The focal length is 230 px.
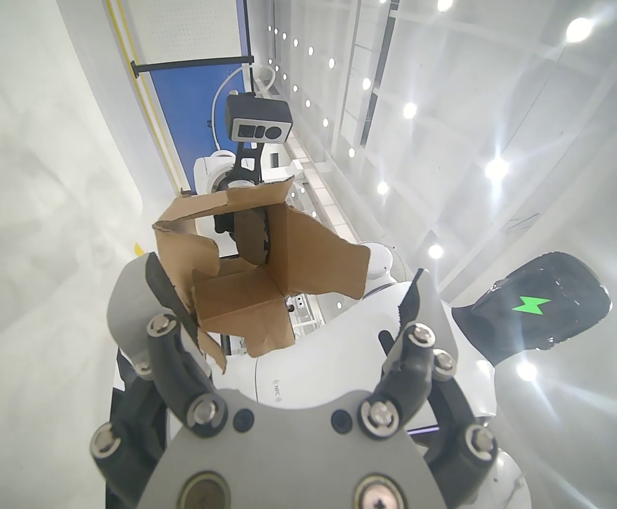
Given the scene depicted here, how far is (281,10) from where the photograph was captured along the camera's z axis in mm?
5352

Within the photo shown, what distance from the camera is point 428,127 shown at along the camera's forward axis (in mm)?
3574

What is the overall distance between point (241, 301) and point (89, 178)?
37.8 centimetres

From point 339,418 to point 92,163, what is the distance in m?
0.51

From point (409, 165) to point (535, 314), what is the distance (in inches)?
175.84

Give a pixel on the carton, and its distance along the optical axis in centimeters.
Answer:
(241, 295), 17.9 centimeters

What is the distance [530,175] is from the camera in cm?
265.0

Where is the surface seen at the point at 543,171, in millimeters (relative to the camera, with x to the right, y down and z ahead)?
(2965, -1039, 2515)

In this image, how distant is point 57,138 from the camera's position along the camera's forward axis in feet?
0.94

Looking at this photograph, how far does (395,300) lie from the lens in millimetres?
457

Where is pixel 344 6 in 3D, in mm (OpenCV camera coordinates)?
(971, -4919, 4150)

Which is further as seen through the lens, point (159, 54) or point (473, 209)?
point (473, 209)

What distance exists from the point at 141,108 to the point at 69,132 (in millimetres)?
2707

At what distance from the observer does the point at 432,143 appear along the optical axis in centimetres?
362.9

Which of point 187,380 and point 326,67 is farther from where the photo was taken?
point 326,67

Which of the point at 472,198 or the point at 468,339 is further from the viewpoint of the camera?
the point at 472,198

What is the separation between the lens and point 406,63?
3.57 metres

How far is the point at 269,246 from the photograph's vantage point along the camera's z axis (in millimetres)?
204
